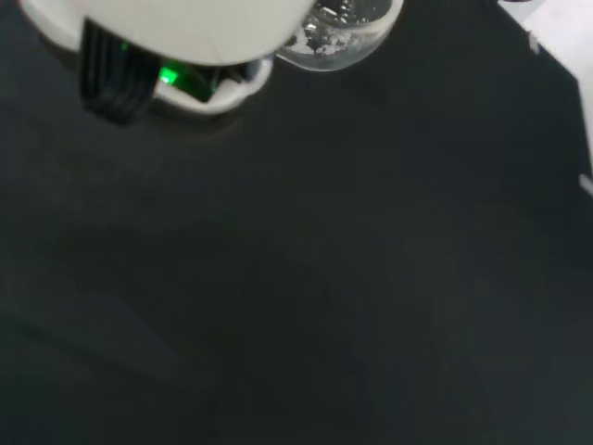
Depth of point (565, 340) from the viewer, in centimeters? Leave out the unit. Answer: 61.2
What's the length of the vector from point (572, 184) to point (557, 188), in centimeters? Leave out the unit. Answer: 4.7
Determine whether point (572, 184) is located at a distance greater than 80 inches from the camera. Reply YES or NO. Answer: NO
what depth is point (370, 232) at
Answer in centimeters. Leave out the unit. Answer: 50.3
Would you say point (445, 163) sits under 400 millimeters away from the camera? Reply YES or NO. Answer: NO
